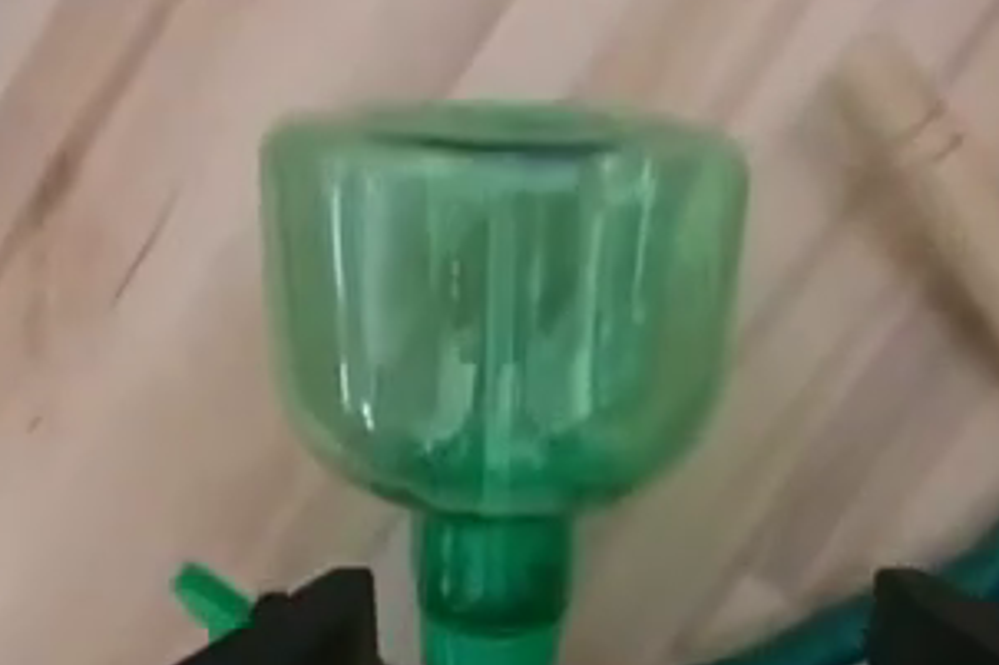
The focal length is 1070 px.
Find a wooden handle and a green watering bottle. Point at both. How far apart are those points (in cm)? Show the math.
Wooden handle: at (970, 229), depth ≈ 21.8 cm
Green watering bottle: at (501, 263), depth ≈ 16.3 cm
Difference in the image plane ≈ 9.6 cm
Depth difference = 21.8 - 16.3 = 5.5 cm
Total distance = sqrt(difference in the image plane^2 + depth difference^2) = sqrt(9.6^2 + 5.5^2) = 11.1 cm
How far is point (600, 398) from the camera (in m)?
0.176
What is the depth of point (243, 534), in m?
0.253
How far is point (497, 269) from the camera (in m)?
0.163
